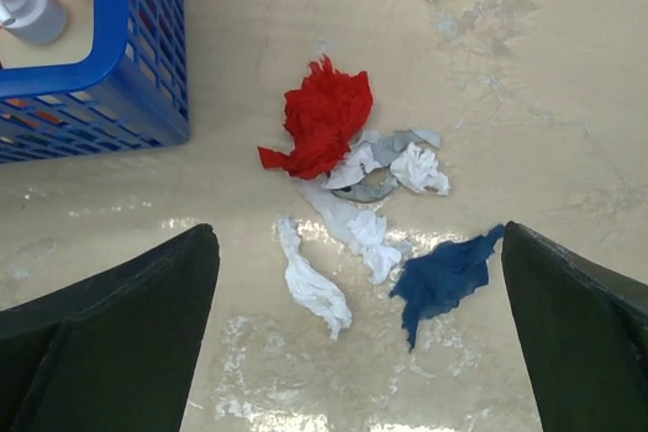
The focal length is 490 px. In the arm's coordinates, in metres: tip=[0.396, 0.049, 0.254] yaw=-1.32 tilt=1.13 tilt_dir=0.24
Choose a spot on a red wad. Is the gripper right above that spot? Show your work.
Red wad: at (327, 114)
Where the gripper would land: (353, 276)
Offset right in the picture: about -0.021 m
Offset up in the picture: about 0.122 m
Picture right, in the arm's axes = (cos(yaw), sin(yaw)) = (cos(-1.32), sin(-1.32)) = (0.248, -0.969)
Picture up, in the arm's axes = (-sin(yaw), cos(yaw)) = (0.969, 0.248)
Move = offset right * picture right + offset up * picture up = -0.021 * (0.248, -0.969) + 0.122 * (0.969, 0.248) = (0.113, 0.051) m
Goal = tip + move = (0.396, 0.049) + (0.113, 0.051) = (0.509, 0.100) m
Length of the move = sqrt(0.113^2 + 0.051^2) = 0.124 m
Lined up (within 0.02 m)? 0.124 >= 0.02, so no
